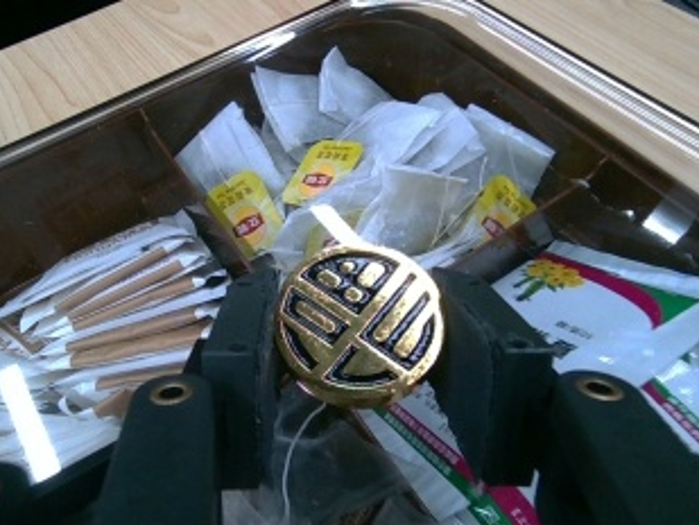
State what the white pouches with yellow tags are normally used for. They are normally steeped in hot water to make tea.
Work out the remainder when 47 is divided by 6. The remainder is 5.
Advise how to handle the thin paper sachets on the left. Grip gently to avoid tearing them.
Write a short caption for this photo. A gripper holds a round gold-and-black medallion above a divided tray of tea bags and sachets.
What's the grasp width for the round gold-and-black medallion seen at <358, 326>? 3.1 cm
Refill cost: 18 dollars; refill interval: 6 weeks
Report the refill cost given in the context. The refill cost is 18 dollars.
